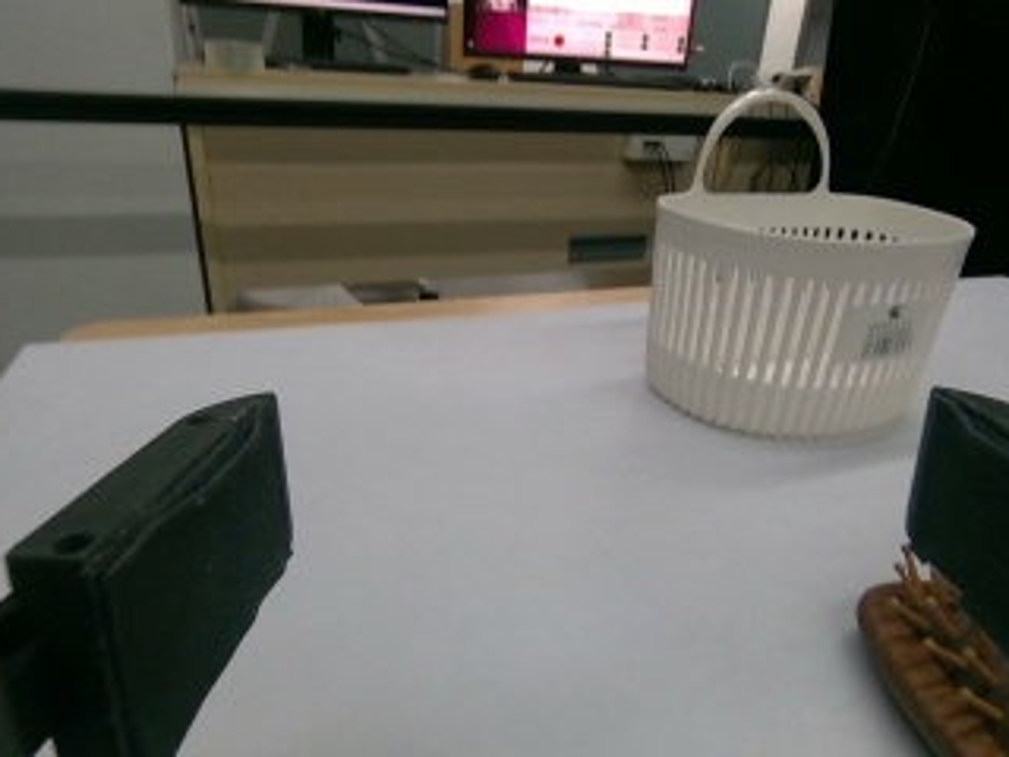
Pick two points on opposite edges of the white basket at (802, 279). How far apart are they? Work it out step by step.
Real span ≈ 14.3 cm
Edges: (658, 223), (935, 329)
Span in the image = sqrt((935 - 658)^2 + (329 - 223)^2) = 297 px
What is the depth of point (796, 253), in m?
0.293
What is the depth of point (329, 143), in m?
1.351
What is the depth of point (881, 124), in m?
1.401
